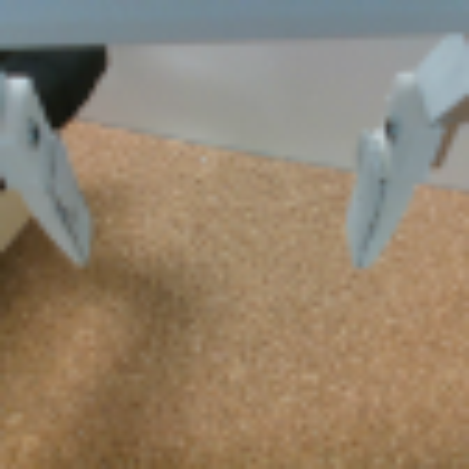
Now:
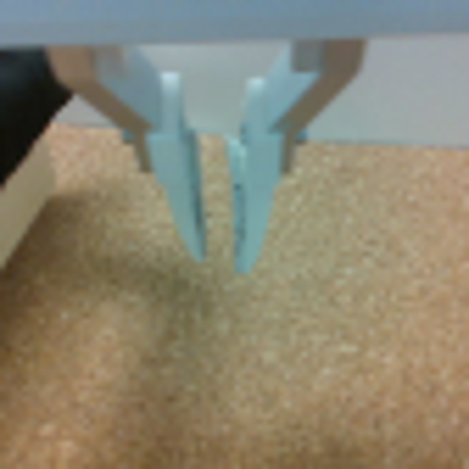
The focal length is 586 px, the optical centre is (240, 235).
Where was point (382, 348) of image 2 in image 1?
[344, 383]
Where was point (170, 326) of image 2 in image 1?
[145, 334]
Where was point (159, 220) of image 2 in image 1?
[153, 228]
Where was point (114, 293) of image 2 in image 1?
[99, 295]
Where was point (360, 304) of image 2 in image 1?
[331, 335]
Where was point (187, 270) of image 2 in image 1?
[171, 281]
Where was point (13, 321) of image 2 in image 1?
[0, 311]
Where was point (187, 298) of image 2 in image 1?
[166, 309]
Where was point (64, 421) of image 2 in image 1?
[30, 414]
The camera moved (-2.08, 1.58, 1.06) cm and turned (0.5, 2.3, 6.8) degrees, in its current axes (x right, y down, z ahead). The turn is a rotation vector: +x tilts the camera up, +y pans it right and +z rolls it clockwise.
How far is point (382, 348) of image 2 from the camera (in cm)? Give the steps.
Match in image 1: (344, 383)
Lens distortion: small
Corrected for the turn = (344, 383) rotated by (-0.5, -2.3, -6.8) degrees = (337, 375)
Parallax in x = 337 - 382 = -45 px
Pixels from centre = 337 - 240 = 97 px
Depth = (focal length · move right - pixels from centre · move ahead) / parallax = (586 · (-2.08) - 97 · 1.06) / (-45) = (-1218.88 - 102.82) / (-45) = -1321.7 / (-45) = 29.4 cm
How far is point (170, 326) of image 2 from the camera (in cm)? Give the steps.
Match in image 1: (145, 334)
Lens distortion: small
Corrected for the turn = (145, 334) rotated by (-0.5, -2.3, -6.8) degrees = (133, 352)
Parallax in x = 133 - 170 = -37 px
Pixels from centre = 133 - 240 = -107 px
Depth = (focal length · move right - pixels from centre · move ahead) / parallax = (586 · (-2.08) - (-107) · 1.06) / (-37) = (-1218.88 - (-113.42)) / (-37) = -1105.46 / (-37) = 29.9 cm
